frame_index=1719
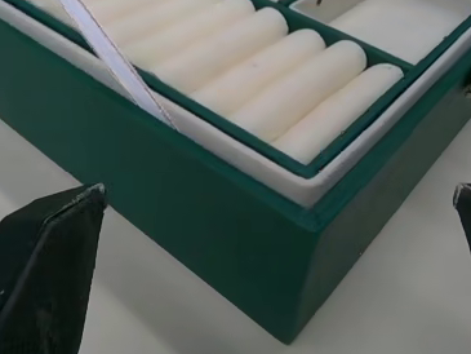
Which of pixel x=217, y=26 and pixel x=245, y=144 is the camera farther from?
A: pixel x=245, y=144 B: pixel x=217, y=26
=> B
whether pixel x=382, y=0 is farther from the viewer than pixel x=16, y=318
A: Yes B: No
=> A
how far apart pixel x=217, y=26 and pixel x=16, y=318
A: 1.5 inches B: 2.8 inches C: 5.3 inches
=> C
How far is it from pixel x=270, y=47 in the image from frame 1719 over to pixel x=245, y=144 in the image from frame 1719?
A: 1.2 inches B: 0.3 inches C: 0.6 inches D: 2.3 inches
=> D
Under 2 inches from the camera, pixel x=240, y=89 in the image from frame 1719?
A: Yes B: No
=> B
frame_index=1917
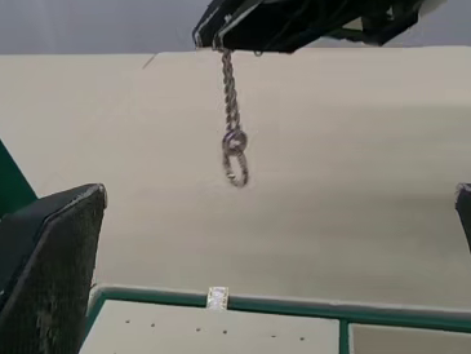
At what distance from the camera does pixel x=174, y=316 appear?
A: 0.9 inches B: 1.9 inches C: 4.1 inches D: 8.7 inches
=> D
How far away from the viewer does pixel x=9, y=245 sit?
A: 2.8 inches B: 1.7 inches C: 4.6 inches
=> A
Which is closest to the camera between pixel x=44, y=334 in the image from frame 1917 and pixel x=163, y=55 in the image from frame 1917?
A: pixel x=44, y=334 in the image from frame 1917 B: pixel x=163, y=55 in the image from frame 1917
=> A
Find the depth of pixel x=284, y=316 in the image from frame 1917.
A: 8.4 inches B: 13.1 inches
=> A
